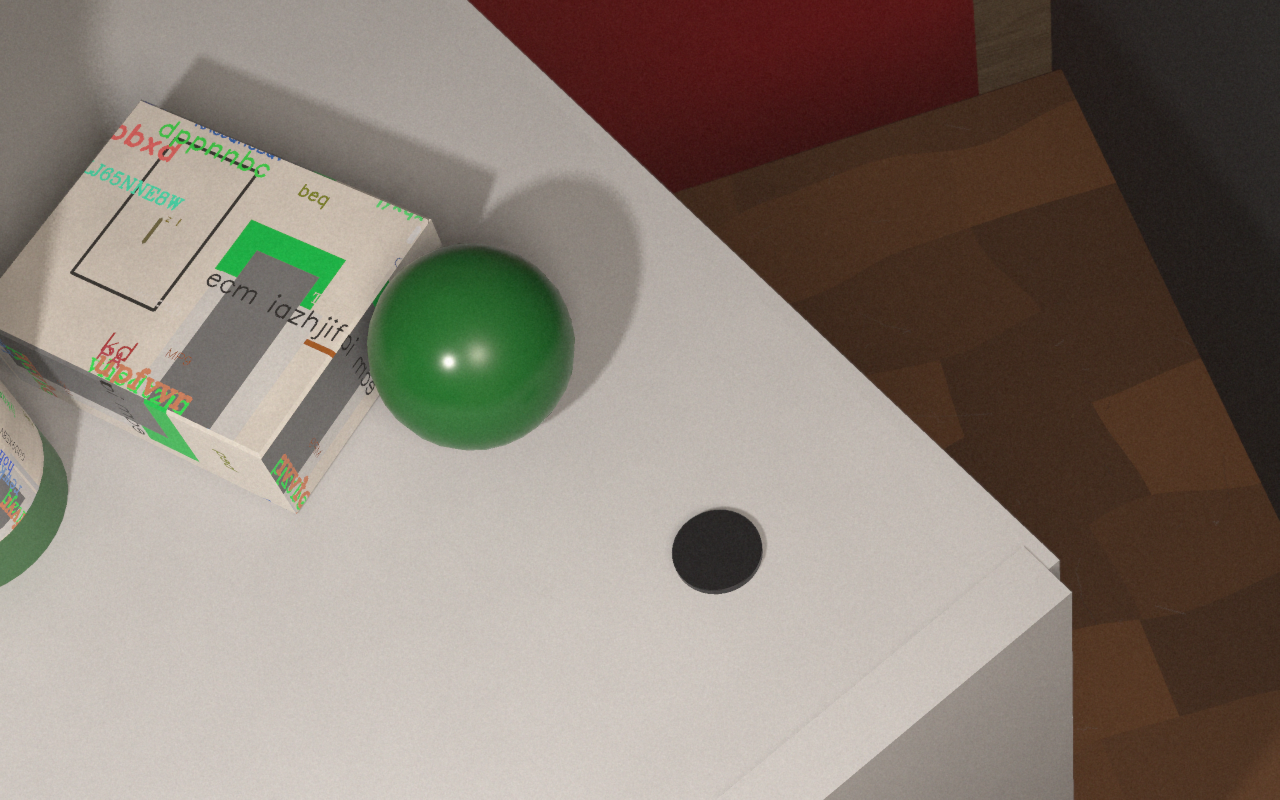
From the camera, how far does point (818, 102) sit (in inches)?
48.18

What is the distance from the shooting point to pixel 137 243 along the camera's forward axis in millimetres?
534

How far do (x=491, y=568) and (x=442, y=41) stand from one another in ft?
0.51

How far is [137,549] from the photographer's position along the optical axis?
52.5 cm

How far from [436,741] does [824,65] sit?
2.518 feet

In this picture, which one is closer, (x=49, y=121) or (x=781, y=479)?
(x=781, y=479)

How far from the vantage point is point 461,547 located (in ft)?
1.68

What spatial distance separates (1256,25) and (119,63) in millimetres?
328

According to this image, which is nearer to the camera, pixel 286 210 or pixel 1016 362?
pixel 286 210

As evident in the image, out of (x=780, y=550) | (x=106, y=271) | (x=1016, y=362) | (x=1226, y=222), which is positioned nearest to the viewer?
(x=780, y=550)

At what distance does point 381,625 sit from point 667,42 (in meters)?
0.69

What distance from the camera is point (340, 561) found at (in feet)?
1.69

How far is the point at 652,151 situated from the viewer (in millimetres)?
1221

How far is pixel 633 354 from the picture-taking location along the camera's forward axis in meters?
0.53

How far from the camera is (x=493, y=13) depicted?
1.10 meters

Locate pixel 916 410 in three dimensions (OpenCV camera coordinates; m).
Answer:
(0.106, 0.004, 0.871)

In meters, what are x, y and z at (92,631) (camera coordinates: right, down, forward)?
(-0.125, 0.053, 0.516)
